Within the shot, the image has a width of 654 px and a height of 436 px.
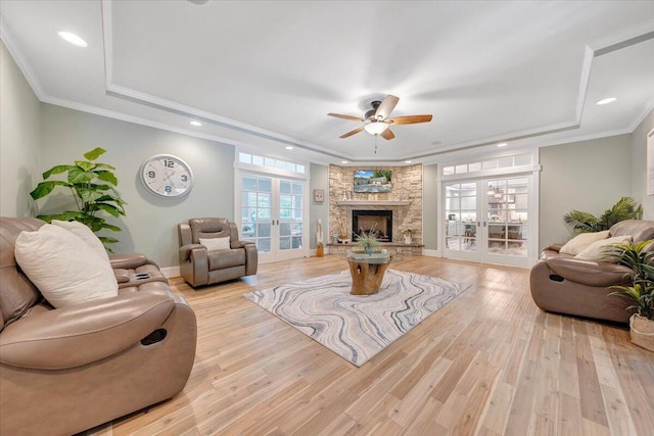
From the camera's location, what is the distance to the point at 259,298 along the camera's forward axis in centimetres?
301

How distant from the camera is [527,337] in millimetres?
2117

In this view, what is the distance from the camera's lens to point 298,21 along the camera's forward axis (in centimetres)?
189

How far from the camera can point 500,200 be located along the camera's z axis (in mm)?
5035

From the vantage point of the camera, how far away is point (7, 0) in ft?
5.19

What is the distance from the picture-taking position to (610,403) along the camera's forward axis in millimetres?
1386

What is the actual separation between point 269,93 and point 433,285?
137 inches

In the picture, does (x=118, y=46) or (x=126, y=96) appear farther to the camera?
(x=126, y=96)

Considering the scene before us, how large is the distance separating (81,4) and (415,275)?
15.5 ft

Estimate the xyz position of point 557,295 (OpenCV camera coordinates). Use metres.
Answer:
(2.40, 0.81, 2.51)

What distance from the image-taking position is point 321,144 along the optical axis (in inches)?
200

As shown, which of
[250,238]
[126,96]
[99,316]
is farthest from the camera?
[250,238]

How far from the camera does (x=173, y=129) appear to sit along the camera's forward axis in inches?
154

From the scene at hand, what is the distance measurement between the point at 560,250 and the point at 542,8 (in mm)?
3157

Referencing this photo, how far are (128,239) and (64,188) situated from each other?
0.95m

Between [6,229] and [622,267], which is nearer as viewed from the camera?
[6,229]

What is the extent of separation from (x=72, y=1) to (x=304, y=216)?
15.2ft

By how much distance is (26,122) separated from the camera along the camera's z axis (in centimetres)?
249

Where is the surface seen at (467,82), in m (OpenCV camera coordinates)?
(1.57, -1.52, 2.69)

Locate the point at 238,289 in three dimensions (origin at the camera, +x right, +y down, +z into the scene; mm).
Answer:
(-1242, 1005, 3381)

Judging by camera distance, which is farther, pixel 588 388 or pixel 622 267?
pixel 622 267

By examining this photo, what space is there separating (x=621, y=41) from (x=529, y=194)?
331 cm

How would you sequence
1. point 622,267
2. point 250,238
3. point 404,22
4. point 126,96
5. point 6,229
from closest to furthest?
point 6,229 < point 404,22 < point 622,267 < point 126,96 < point 250,238
